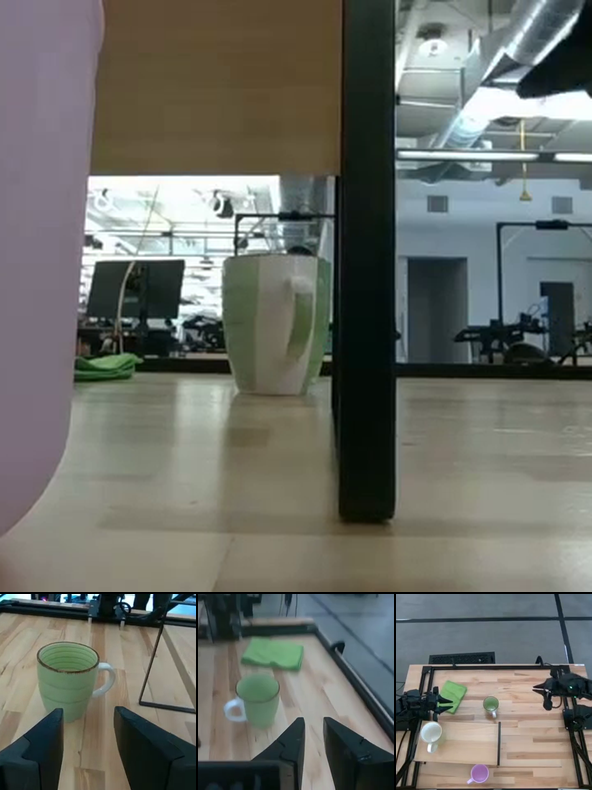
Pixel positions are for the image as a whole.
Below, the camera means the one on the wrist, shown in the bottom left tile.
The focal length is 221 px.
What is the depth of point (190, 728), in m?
0.355
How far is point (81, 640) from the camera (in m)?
0.608
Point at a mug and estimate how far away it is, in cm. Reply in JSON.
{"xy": [68, 681], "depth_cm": 28.4}
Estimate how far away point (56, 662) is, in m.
0.348
